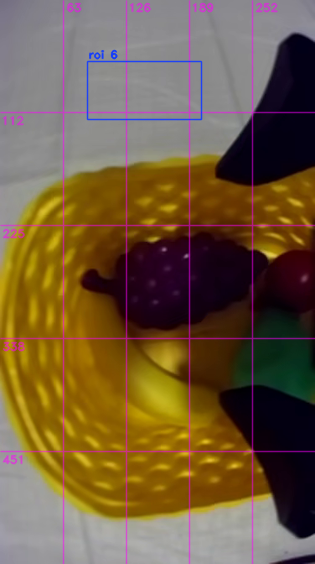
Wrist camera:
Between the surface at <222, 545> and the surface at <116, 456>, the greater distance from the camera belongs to the surface at <222, 545>.
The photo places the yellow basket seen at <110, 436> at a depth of 17.9 cm.
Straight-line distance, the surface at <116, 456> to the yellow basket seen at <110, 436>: 1.7 cm.
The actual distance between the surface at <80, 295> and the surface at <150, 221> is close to 6.8 cm.
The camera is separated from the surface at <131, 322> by 22.6 cm.
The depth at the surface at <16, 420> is 13.9 cm.
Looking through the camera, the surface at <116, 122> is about 28.3 cm away.
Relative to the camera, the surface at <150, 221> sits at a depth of 20.6 cm.
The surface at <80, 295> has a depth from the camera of 21.6 cm.
